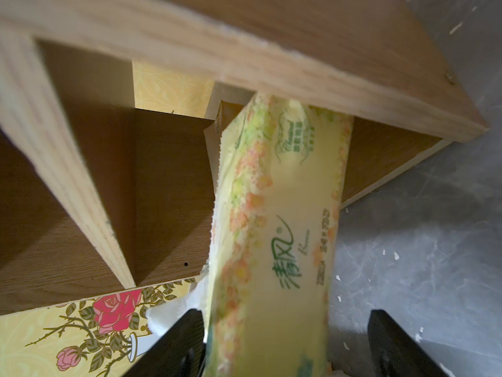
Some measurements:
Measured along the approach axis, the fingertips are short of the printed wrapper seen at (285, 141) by 0.7 in.
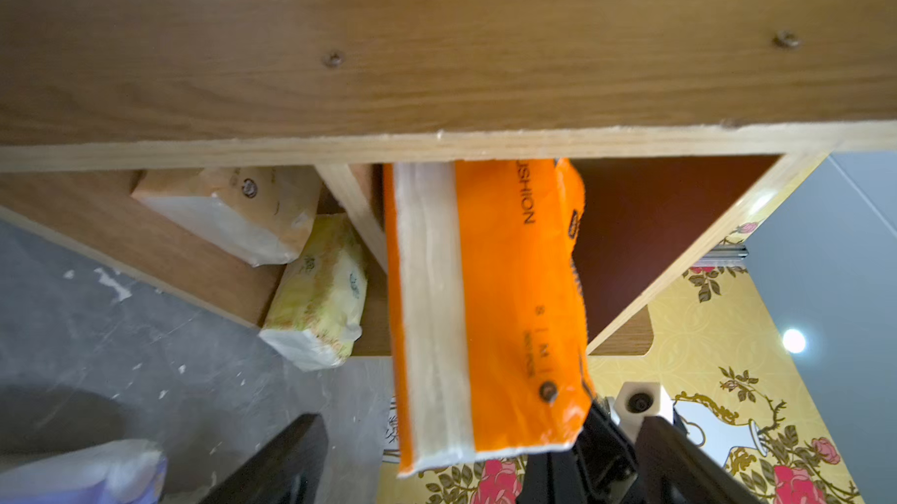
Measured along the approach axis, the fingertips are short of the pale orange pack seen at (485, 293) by 1.3 in.
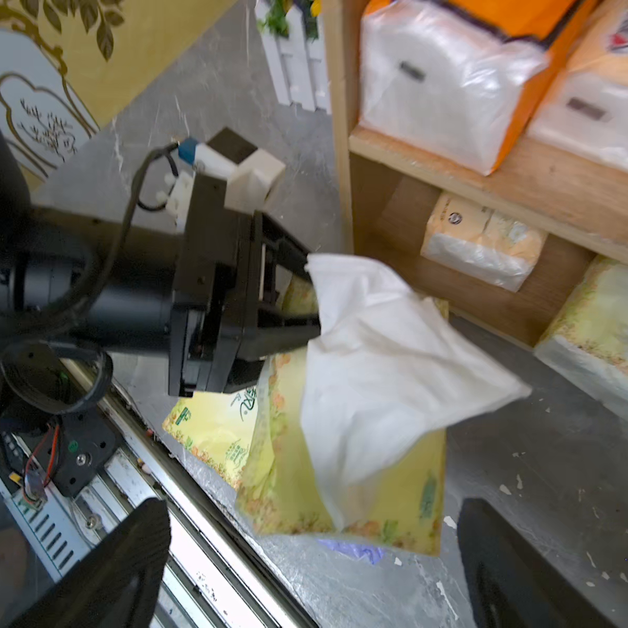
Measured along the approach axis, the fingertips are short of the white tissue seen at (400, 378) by 1.6 in.
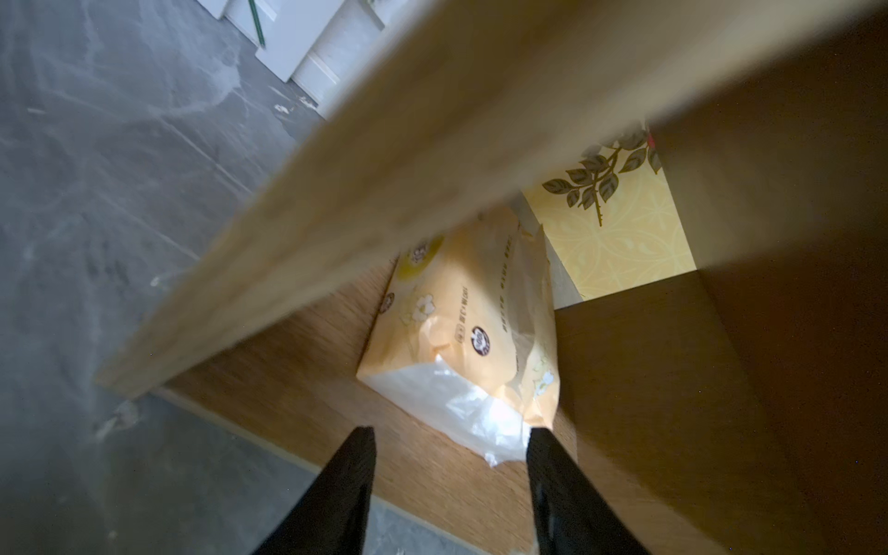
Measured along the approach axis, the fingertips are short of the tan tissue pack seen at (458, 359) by 1.1 in.
